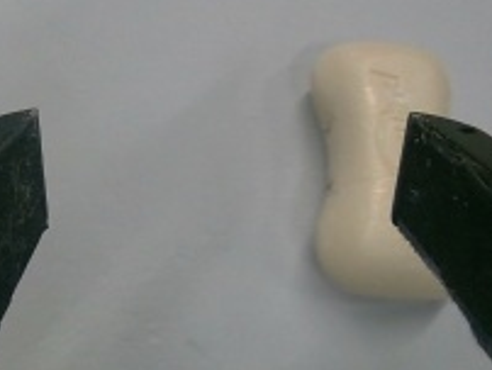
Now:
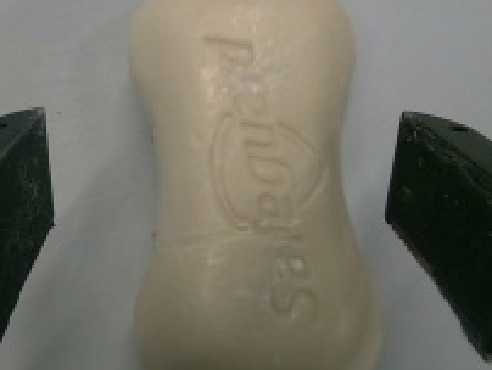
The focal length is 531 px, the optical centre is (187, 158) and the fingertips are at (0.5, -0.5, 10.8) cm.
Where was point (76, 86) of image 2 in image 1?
[265, 103]
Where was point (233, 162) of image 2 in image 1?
[389, 138]
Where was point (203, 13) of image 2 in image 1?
[367, 57]
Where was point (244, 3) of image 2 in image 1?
[392, 54]
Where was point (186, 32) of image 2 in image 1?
[357, 66]
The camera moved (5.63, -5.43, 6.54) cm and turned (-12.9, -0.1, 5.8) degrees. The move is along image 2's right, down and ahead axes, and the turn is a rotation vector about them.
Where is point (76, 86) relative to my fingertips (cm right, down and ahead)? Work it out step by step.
In image 1: (265, 103)
Lens distortion: small
With the camera's turn undone = (265, 103) rotated by (12.9, 0.1, -5.8) degrees = (258, -31)
Parallax in x = 258 − 76 = 182 px
Pixels from centre = 258 − 187 = 71 px
Depth = (focal length × move right − pixels from centre × move ahead) / parallax = (531 × 5.63 − 71 × 6.54) / 182 = (2989.53 − 464.34) / 182 = 2525.19 / 182 = 13.9 cm
Right of the camera = (x − centre x) × depth / focal length = (76 − 187) × 13.9 / 531 = -2.9 cm
Down from the camera = (y − centre y) × depth / focal length = (86 − 158) × 13.9 / 531 = -1.9 cm
From the fingertips = (right, down, depth) − fingertips = (-2.9, -1.9, 13.9) − (0.5, -0.5, 10.8) = (-3.4, -1.4, 3.1) cm
Would the fingertips close on that exact spot? no
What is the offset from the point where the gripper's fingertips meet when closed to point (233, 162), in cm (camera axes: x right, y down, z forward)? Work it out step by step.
In image 1: (389, 138)
Lens distortion: small
With the camera's turn undone = (389, 138) rotated by (12.9, 0.1, -5.8) degrees = (389, -6)
Parallax in y = -6 − 162 = -168 px
Pixels from centre = -6 − 158 = -164 px
Depth = (focal length × move down − pixels from centre × move ahead) / parallax = (531 × (-5.43) − (-164) × 6.54) / (-168) = (-2883.33 − (-1072.56)) / (-168) = -1810.77 / (-168) = 10.8 cm
Right of the camera = (x − centre x) × depth / focal length = (233 − 187) × 10.8 / 531 = 0.9 cm
Down from the camera = (y − centre y) × depth / focal length = (162 − 158) × 10.8 / 531 = 0.1 cm
From the fingertips = (right, down, depth) − fingertips = (0.9, 0.1, 10.8) − (0.5, -0.5, 10.8) = (0.4, 0.6, 0.0) cm
Would the fingertips close on that exact spot? yes
